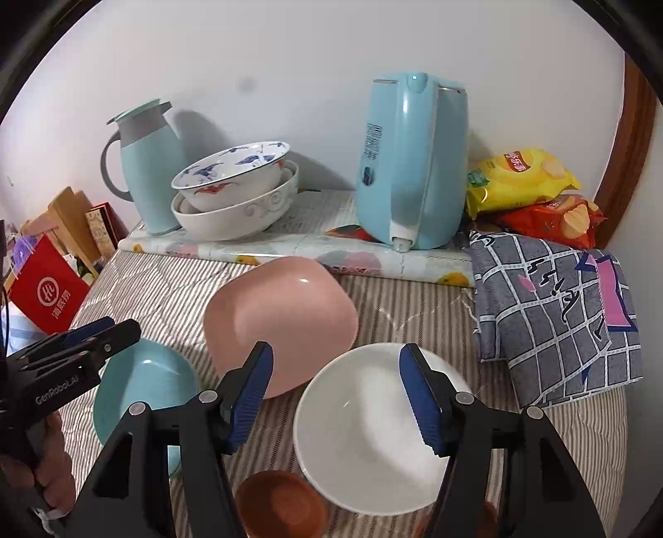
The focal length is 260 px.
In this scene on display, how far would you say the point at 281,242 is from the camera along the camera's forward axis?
31.2cm

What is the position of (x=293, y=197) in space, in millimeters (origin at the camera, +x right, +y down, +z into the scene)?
(-60, -116, 332)

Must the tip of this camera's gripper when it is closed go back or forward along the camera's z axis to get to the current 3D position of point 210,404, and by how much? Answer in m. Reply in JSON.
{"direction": "back", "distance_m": 0.060}

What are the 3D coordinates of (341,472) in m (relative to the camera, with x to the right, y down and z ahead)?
(0.003, 0.126, 0.135)

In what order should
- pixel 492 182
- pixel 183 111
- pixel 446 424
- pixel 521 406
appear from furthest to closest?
1. pixel 183 111
2. pixel 492 182
3. pixel 521 406
4. pixel 446 424

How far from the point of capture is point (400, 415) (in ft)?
0.590

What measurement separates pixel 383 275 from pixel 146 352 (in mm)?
285

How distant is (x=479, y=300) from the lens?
0.231 m

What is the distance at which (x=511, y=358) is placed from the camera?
0.171m

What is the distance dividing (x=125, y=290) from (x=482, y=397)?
0.512 meters

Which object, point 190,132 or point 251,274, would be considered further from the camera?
point 190,132

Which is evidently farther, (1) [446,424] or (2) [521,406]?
(2) [521,406]

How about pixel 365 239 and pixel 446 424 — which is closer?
pixel 446 424

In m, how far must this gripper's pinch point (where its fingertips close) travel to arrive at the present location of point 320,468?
0.083

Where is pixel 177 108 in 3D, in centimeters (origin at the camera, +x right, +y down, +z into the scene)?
(-30.0, -32.8, 32.8)

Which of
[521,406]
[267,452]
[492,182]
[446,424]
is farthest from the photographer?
[492,182]

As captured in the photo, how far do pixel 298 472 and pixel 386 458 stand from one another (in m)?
0.076

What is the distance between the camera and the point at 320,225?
362 millimetres

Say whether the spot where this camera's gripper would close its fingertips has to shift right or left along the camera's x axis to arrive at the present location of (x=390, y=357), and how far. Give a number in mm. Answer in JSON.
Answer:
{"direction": "right", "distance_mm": 38}

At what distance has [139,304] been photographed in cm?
29.5

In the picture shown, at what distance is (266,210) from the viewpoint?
0.966ft

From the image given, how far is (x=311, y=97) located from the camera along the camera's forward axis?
0.315 m

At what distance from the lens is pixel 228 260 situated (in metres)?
0.318

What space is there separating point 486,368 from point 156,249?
0.486m

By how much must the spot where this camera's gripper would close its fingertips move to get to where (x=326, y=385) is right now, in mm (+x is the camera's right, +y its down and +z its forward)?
(-9, 36, 40)

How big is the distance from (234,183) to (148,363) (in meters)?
0.232

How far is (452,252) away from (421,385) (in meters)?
0.231
